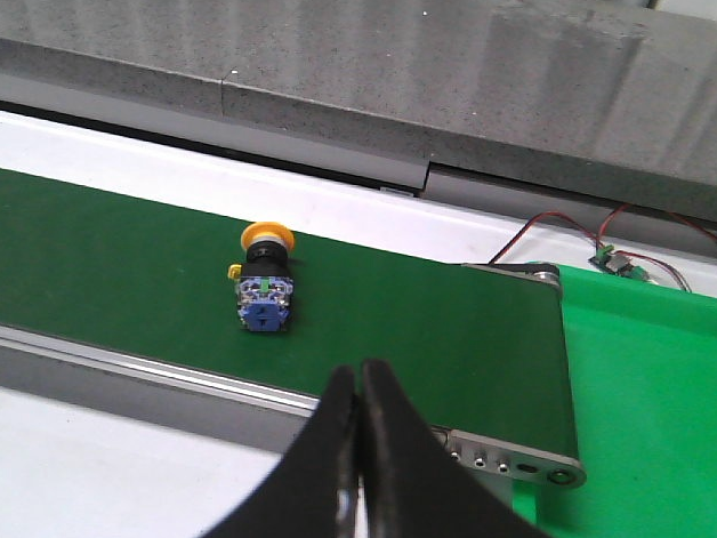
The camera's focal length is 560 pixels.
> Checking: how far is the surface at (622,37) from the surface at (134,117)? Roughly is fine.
It comes to 71 centimetres.
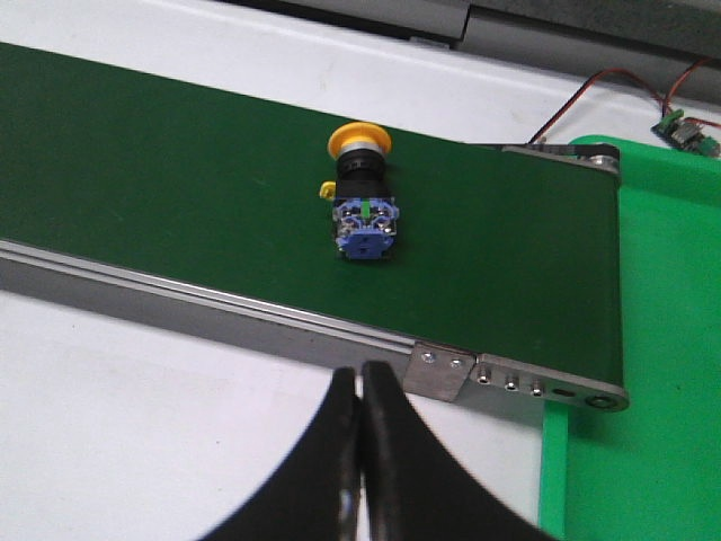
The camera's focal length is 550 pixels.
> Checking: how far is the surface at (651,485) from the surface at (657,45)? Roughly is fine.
It comes to 36 centimetres.
